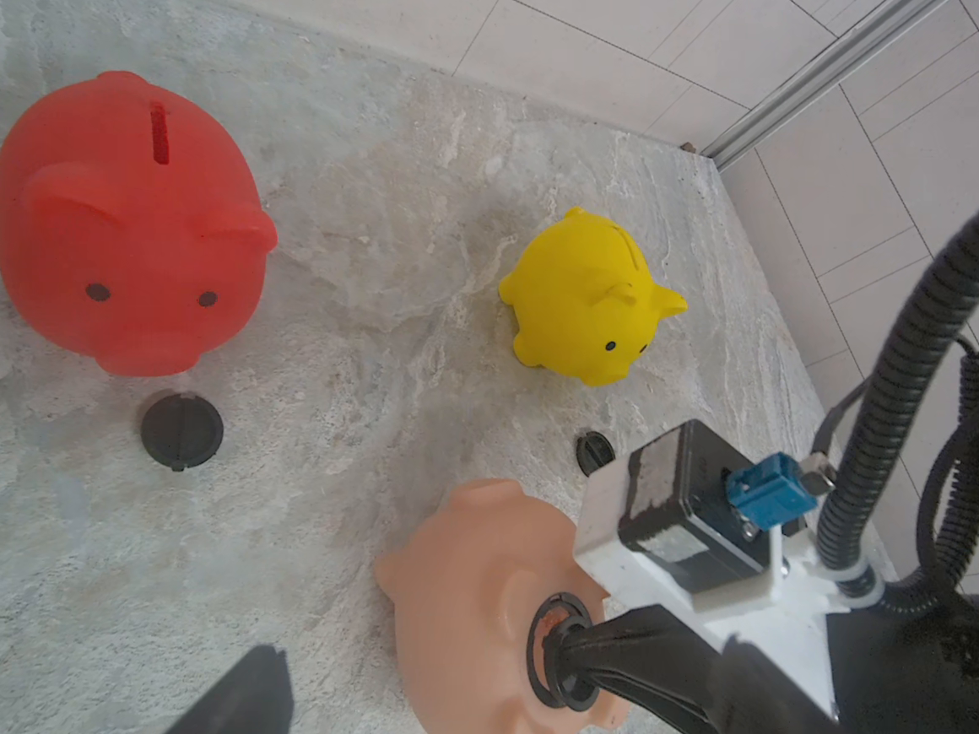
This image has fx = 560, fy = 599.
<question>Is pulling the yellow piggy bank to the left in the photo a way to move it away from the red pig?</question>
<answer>no</answer>
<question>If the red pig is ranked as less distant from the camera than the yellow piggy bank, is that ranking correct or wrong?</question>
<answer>correct</answer>
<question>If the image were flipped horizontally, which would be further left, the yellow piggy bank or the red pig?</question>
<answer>the yellow piggy bank</answer>
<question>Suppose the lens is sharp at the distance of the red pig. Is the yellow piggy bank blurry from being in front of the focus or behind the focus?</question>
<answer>behind the focus</answer>
